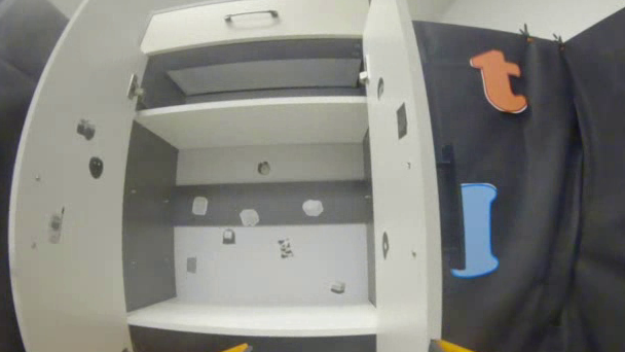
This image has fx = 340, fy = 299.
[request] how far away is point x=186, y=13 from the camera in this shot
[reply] In camera coordinates, point x=186, y=13 has a depth of 64.8 cm.
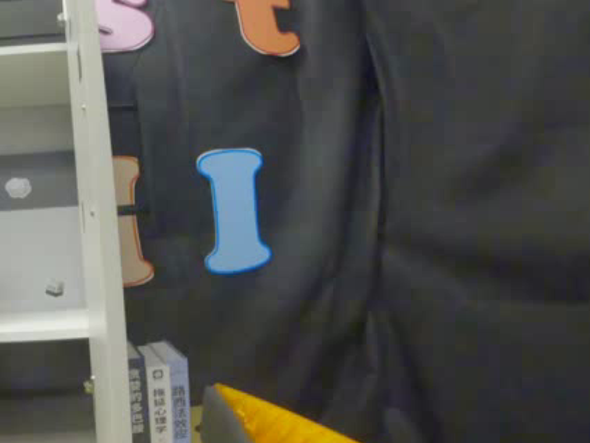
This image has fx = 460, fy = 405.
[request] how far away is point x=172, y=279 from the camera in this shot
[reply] In camera coordinates, point x=172, y=279 has a depth of 96.3 cm.
